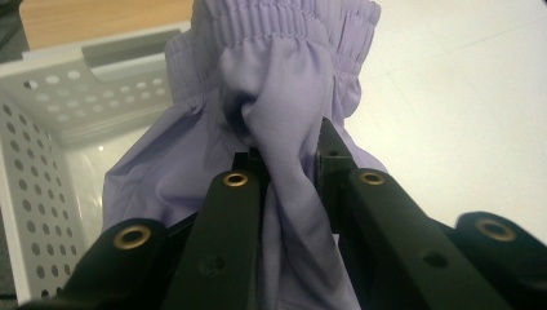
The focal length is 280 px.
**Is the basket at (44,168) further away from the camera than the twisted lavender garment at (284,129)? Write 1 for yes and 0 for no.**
1

